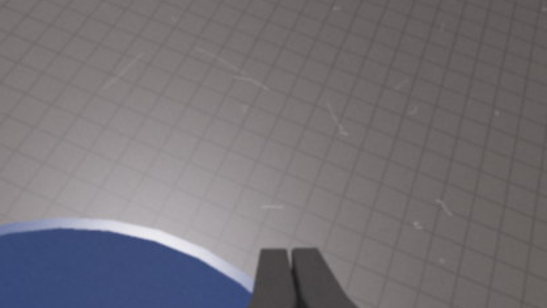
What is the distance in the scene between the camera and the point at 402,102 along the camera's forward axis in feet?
0.75

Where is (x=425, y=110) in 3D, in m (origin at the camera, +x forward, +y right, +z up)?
(0.227, 0.060, 0.017)

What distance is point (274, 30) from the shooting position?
0.24 metres

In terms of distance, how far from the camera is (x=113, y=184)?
192mm

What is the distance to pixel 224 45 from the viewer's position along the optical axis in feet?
0.76

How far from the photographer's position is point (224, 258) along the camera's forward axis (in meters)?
0.18

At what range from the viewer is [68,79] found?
21.2 centimetres

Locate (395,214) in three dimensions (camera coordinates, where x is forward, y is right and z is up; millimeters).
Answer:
(201, 43, -21)

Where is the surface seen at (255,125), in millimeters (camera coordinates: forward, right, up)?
(212, -7, 11)

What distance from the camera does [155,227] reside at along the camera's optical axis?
0.610 feet

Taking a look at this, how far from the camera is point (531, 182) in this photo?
0.708ft

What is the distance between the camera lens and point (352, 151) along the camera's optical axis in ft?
0.70
